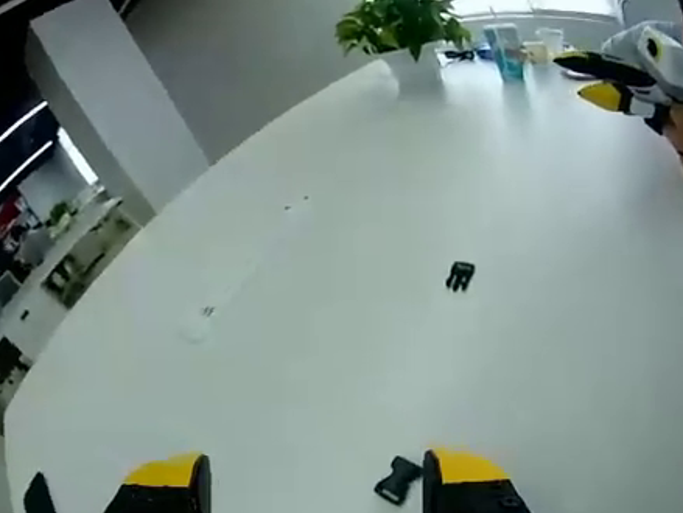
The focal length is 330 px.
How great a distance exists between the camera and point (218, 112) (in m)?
2.732

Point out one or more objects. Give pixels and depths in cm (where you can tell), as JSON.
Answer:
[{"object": "white table", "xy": [308, 317], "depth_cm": 30.8}, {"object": "potted plant", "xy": [392, 19]}]

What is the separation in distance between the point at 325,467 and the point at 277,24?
260.2 cm

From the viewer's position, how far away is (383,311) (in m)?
0.282

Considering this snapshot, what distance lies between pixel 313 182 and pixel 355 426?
426 mm

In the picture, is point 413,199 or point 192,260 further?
point 192,260

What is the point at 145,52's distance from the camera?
2.446m

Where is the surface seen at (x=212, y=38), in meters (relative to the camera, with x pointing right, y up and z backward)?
(-0.999, 1.893, -2.176)

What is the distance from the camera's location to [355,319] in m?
0.286

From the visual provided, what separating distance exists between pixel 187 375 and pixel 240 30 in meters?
2.686

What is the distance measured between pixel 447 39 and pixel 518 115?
39.5 cm

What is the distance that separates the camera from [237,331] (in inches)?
13.03

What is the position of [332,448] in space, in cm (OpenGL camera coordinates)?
(-0.4, -13.2, -20.0)

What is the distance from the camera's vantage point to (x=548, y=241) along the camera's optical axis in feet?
0.889

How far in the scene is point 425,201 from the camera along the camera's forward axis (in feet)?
1.271

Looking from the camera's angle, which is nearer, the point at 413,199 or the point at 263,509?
the point at 263,509

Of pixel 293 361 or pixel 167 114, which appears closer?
pixel 293 361

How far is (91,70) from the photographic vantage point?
5.252 feet
